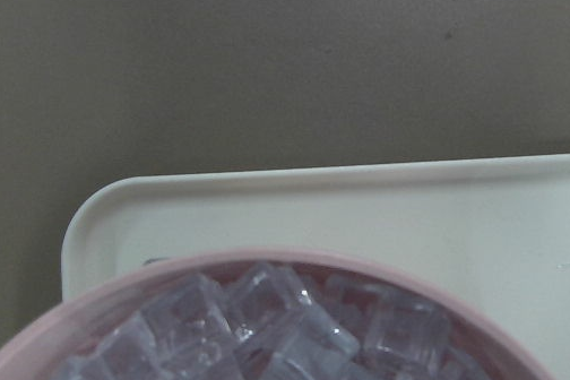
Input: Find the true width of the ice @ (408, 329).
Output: The ice @ (408, 329): about 1.0 inches.
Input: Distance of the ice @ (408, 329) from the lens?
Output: Its depth is about 6.5 inches.
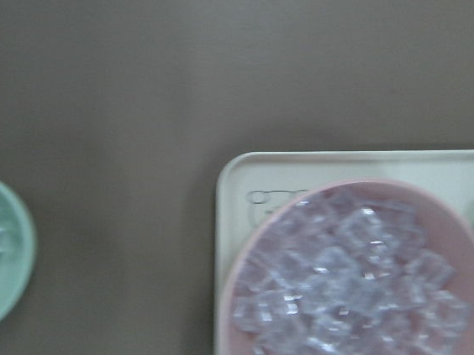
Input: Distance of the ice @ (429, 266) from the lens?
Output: Its depth is about 11.8 inches.
